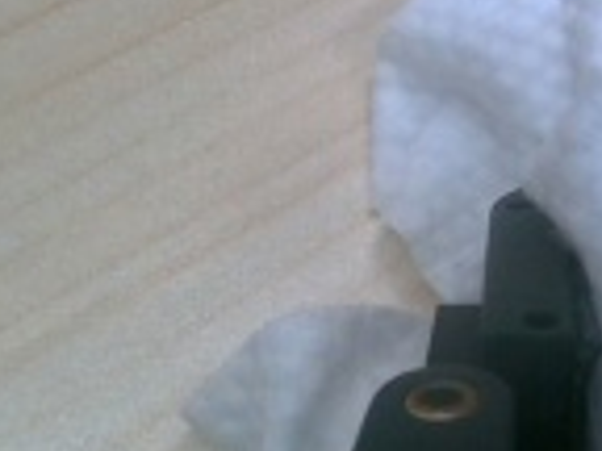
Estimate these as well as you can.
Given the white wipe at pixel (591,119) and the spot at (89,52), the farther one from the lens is the spot at (89,52).
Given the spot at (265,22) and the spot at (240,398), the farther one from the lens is the spot at (265,22).
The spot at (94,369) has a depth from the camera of 11 cm.
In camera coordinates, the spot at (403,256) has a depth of 10 cm.
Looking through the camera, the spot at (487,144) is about 10 cm away.
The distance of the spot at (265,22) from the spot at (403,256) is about 4 cm.
